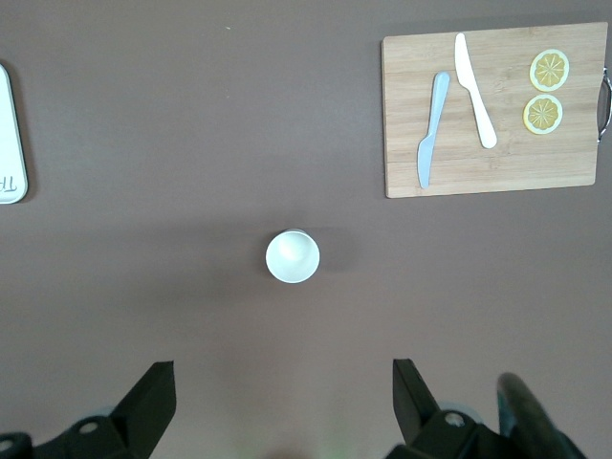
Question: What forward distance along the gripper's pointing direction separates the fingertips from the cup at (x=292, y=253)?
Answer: 422 millimeters

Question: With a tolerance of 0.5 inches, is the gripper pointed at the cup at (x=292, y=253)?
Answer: no

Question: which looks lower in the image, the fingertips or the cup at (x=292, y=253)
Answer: the fingertips

